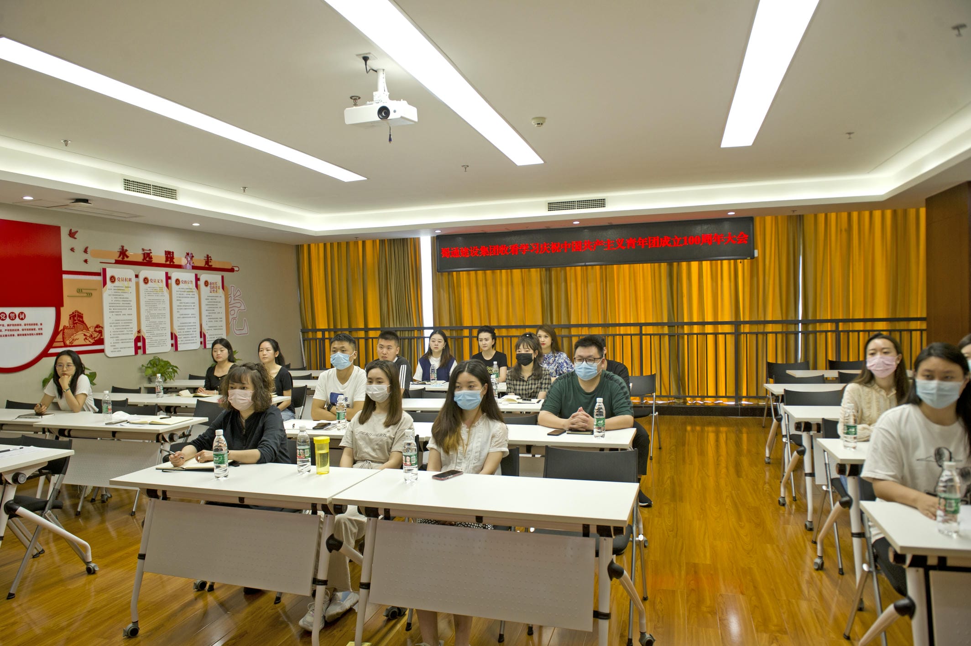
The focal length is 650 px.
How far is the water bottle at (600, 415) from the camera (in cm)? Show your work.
Opposite edges: (599, 397), (599, 438)
Physical span ≈ 24.4 cm
Apparent span = 438 − 397 = 41 px
Depth = focal length × physical span ÷ apparent span = 650 × 24.4 ÷ 41 = 386.8 cm
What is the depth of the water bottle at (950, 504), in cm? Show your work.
Opposite edges: (948, 461), (948, 535)
Physical span ≈ 24.7 cm
Apparent span = 535 − 461 = 74 px
Depth = focal length × physical span ÷ apparent span = 650 × 24.7 ÷ 74 = 217.0 cm
